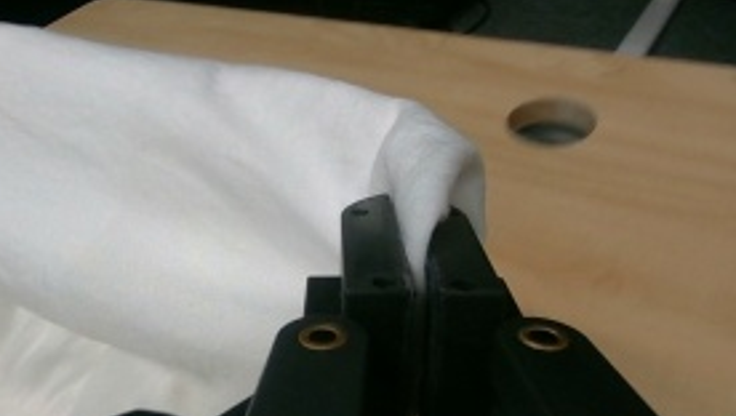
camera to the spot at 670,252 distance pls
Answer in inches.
10.3 in from the camera.
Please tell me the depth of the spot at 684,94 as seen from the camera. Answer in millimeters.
I'd estimate 344 mm.
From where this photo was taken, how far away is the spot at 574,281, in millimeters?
It's 257 mm away.
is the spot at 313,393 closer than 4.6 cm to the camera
no
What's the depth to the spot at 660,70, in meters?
The spot at 660,70 sits about 0.366 m away.
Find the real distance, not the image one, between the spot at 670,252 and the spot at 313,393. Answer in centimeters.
I'd say 24.3 cm.
